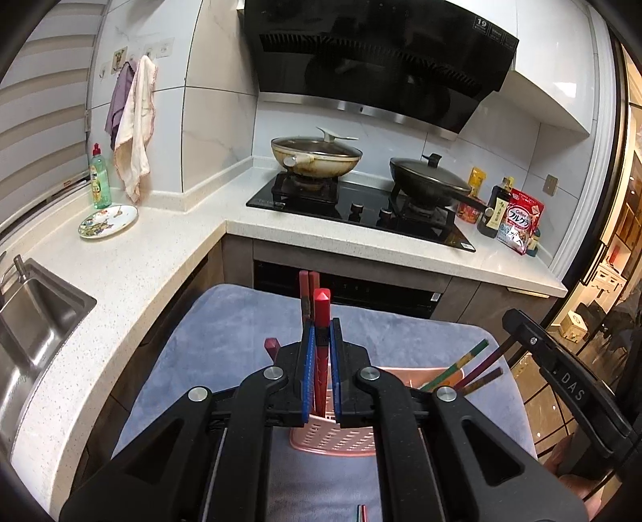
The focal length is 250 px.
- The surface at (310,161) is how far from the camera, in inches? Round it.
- Maybe 28 inches.
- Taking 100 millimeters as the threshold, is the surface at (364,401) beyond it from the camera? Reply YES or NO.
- NO
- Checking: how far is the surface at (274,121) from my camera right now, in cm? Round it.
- Looks like 100 centimeters.
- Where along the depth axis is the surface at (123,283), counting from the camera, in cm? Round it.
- About 36 centimeters.
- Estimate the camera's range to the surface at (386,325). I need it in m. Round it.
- Estimated at 0.48 meters.
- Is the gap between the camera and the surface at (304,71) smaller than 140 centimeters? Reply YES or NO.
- YES
